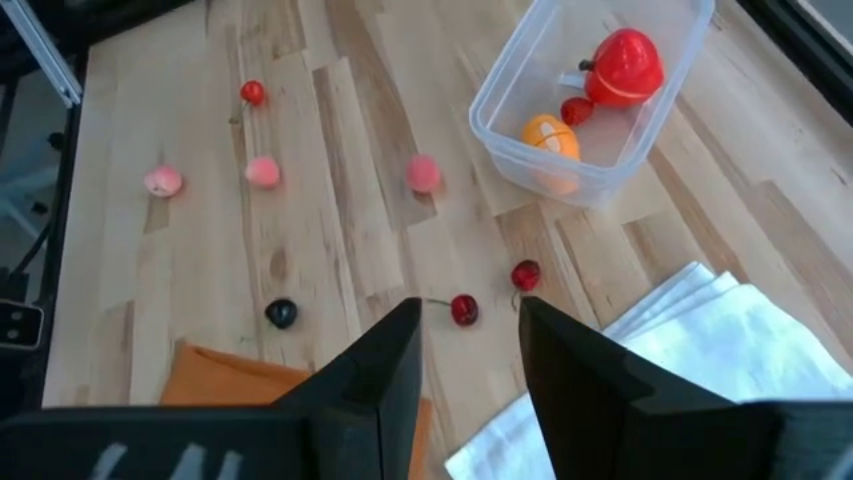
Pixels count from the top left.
1. If this photo were printed across a two-page spread, which page would the dark purple fruit at pixel (279, 314) be on, right or left?
Left.
2. To bring the dark purple fruit at pixel (279, 314) into the middle of the view after focusing on the green stem at pixel (585, 64), should I tell the operator to pan right or left?
Left.
3. To put the pink fruit at pixel (423, 172) on the opposite side of the green stem at pixel (585, 64) in the camera's view, should it be moved right or left?
Right.
4. Suppose a haze effect is added that grows stronger toward the bottom of the picture; which of the green stem at pixel (585, 64) or the orange toy fruit at pixel (549, 138) looks hazier?
The orange toy fruit.
